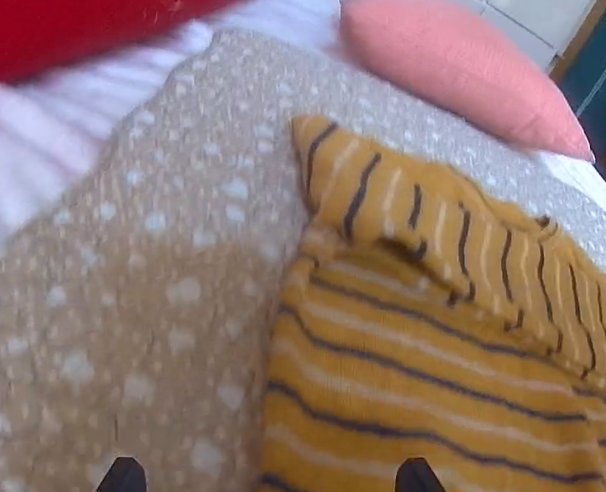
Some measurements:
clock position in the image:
Can't see any clock
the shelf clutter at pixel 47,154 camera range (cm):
Not visible
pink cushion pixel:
457,66
